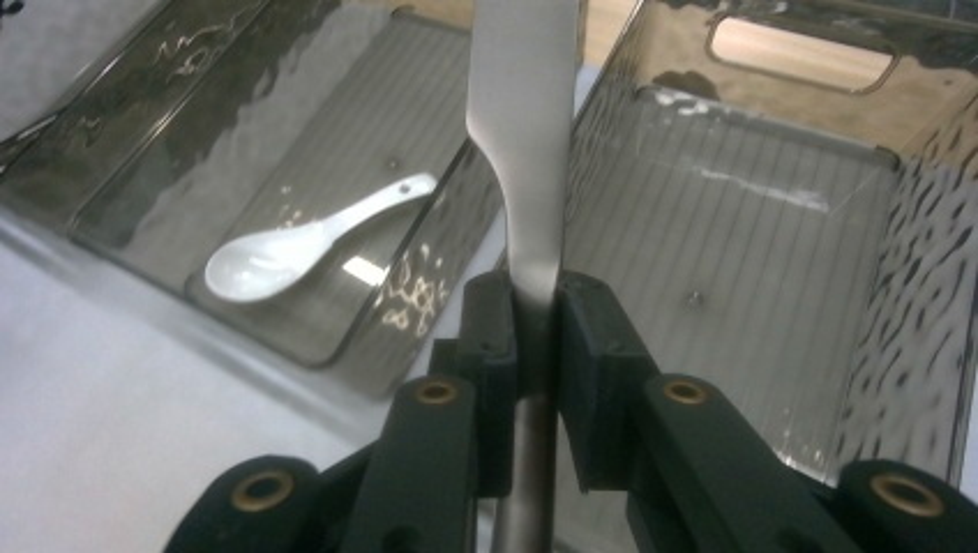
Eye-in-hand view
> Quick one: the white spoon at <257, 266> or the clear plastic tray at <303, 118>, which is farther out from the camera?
That's the clear plastic tray.
